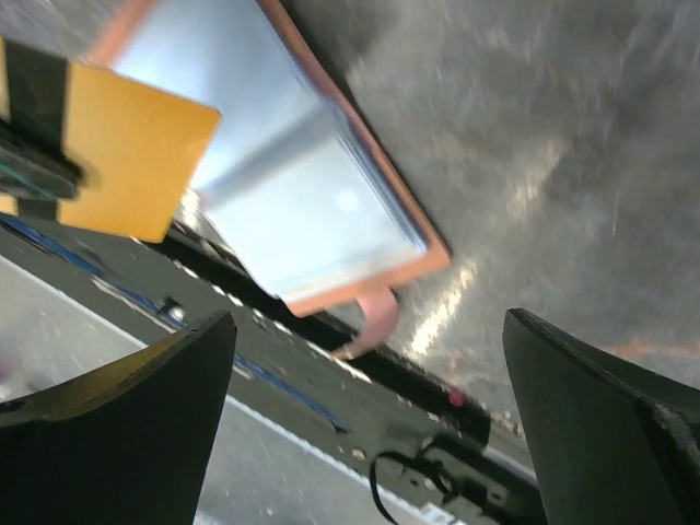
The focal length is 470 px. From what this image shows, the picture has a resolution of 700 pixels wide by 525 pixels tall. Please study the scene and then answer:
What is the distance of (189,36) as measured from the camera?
0.602 ft

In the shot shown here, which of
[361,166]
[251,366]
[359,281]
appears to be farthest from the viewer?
[251,366]

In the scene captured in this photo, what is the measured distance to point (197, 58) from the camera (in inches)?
7.36

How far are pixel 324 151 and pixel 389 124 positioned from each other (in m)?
0.03

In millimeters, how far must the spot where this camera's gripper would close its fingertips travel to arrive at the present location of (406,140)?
71

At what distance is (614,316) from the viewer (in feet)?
0.60

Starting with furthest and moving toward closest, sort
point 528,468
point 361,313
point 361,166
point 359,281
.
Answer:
point 528,468 → point 361,313 → point 359,281 → point 361,166

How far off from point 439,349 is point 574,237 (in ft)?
0.31

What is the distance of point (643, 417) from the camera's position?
0.07 metres

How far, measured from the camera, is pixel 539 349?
117 mm

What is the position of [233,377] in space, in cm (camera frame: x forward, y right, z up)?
(34.5, -8.4, -8.4)

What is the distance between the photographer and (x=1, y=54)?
4.34 inches

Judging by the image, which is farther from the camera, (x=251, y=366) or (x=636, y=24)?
(x=251, y=366)

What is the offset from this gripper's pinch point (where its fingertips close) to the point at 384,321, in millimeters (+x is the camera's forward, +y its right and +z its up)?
(93, 12, -12)

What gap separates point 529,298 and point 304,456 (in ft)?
0.84

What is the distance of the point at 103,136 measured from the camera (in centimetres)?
13.3

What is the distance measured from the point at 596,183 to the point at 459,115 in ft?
0.17

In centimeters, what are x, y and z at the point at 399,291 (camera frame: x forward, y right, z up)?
(22.7, 2.4, -1.4)

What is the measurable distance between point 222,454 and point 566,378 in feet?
1.38

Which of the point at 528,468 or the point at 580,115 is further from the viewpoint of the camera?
the point at 528,468

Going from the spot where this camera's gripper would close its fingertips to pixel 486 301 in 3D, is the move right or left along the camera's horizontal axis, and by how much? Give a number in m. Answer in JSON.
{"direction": "right", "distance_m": 0.054}

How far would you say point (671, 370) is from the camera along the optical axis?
0.607ft

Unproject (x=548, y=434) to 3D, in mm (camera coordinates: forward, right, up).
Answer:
(111, 48, -41)

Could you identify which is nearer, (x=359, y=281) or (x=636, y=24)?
(x=636, y=24)

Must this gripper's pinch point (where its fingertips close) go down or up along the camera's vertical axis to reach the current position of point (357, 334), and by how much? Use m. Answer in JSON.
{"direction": "down", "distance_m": 0.023}

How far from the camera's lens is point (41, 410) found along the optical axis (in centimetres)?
7.3

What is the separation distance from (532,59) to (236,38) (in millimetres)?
105
